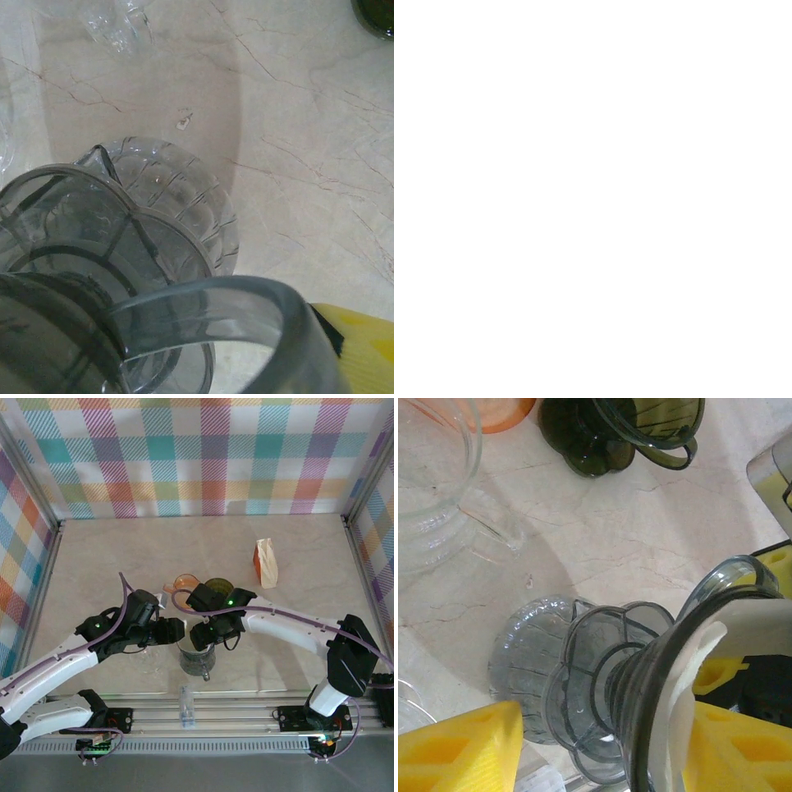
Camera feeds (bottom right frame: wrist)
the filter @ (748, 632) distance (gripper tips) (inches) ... 2.3
